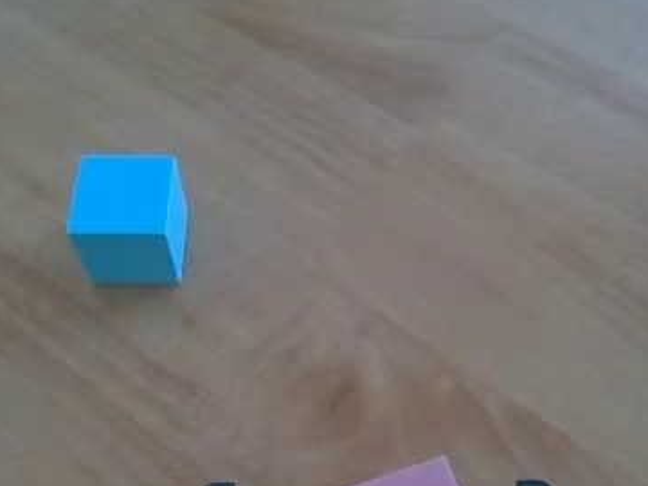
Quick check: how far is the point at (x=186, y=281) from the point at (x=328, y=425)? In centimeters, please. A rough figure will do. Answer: 7
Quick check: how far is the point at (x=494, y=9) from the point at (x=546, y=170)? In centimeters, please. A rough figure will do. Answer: 9
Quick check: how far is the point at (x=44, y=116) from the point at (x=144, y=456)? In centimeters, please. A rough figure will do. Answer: 14
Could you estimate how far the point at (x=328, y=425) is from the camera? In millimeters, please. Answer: 211
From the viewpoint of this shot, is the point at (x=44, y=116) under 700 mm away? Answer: Yes.
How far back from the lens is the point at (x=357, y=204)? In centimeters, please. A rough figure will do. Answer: 26
